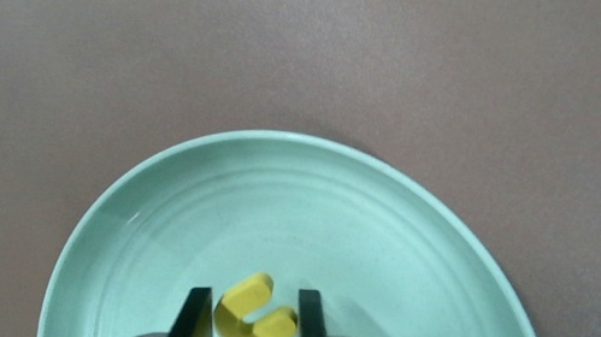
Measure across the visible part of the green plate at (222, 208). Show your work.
Real size ≈ 17.1 cm
Edge pixels: (73, 230), (518, 300)
Size in the image = √((518 - 73)² + (300 - 230)²) = 450 px
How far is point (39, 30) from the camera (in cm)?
24.4
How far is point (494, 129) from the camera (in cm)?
17.5
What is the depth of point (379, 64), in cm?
18.9
